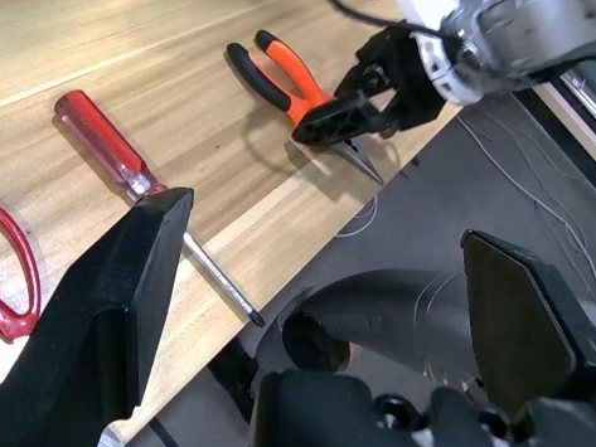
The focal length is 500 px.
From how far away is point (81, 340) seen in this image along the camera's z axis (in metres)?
0.07

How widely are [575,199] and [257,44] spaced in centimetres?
146.1

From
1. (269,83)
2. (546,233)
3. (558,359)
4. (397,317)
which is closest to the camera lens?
(558,359)

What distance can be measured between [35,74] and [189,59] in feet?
0.36

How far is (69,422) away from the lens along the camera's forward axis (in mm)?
69

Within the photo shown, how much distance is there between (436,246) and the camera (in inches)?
47.96

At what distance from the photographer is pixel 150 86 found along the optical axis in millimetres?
353

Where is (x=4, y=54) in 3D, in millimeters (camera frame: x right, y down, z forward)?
(-194, -112, 322)

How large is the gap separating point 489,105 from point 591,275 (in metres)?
0.62

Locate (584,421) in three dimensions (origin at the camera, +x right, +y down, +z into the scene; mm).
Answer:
(37, 26, 65)

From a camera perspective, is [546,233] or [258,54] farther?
[546,233]

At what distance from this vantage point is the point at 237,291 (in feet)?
0.98

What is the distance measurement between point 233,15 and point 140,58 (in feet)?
0.34

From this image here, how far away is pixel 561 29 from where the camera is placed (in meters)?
0.26

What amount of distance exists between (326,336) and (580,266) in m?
1.07

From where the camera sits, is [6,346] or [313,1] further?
[313,1]

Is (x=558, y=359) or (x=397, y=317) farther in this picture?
(x=397, y=317)

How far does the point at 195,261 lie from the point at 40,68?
17.0 cm

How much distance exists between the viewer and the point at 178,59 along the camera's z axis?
0.38m

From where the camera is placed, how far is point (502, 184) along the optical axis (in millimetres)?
1442

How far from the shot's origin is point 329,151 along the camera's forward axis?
0.39 m

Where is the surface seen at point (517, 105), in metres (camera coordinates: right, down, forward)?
(0.756, -0.410, 1.695)

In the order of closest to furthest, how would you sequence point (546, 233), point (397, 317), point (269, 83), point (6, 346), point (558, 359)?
1. point (558, 359)
2. point (6, 346)
3. point (269, 83)
4. point (397, 317)
5. point (546, 233)
